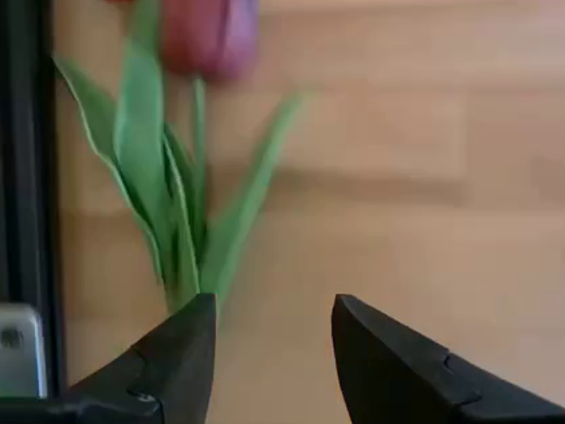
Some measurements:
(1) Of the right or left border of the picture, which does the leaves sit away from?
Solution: Right.
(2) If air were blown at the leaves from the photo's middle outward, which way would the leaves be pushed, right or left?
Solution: Left.
